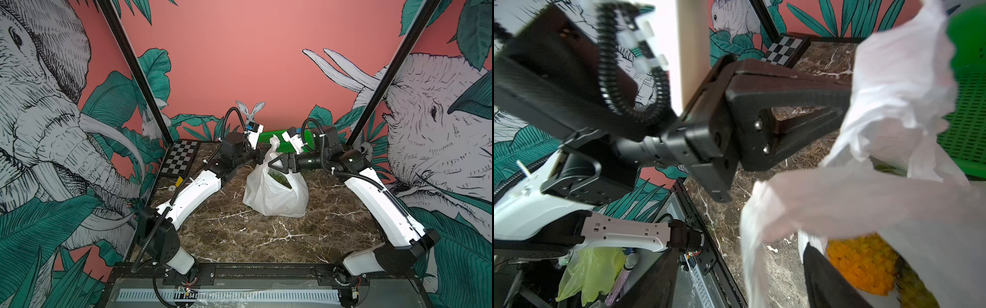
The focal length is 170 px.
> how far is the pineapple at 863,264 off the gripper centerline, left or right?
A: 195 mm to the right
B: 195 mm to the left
A
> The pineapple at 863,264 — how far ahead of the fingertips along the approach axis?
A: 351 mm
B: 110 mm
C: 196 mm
B
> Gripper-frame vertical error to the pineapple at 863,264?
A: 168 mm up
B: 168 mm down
B
